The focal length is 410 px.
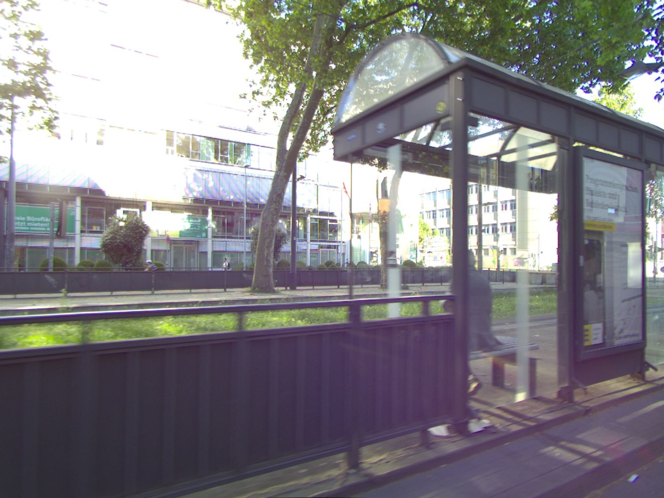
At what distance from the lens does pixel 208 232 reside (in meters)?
39.0

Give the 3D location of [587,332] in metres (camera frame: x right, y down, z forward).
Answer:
(2.36, 0.75, 3.86)

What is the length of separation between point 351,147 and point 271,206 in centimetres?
1113

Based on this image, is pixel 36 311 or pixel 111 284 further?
pixel 111 284

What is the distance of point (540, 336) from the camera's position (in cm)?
648

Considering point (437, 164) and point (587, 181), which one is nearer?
point (587, 181)

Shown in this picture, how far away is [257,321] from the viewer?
910 cm

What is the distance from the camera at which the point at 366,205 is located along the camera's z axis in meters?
49.0

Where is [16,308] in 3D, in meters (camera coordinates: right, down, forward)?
(-7.35, 1.34, 9.26)

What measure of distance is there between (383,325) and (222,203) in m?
33.9

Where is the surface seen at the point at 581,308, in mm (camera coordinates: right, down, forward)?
(2241, 517, 3752)

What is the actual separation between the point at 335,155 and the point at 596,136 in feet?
8.37

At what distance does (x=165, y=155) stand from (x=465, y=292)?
38239mm

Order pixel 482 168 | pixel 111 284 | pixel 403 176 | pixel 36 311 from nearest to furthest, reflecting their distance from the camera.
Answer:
1. pixel 403 176
2. pixel 482 168
3. pixel 36 311
4. pixel 111 284

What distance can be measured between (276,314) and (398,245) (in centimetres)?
677

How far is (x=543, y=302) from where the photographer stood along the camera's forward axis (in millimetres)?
14804

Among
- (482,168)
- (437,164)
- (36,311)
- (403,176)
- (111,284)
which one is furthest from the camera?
(111,284)

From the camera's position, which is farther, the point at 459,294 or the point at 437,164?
the point at 437,164

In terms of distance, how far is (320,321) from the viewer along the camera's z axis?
9498 millimetres

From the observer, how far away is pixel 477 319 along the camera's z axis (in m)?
3.42

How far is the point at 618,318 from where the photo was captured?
4172mm

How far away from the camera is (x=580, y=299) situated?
3.79 m

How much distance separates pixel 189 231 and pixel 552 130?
38.0 meters
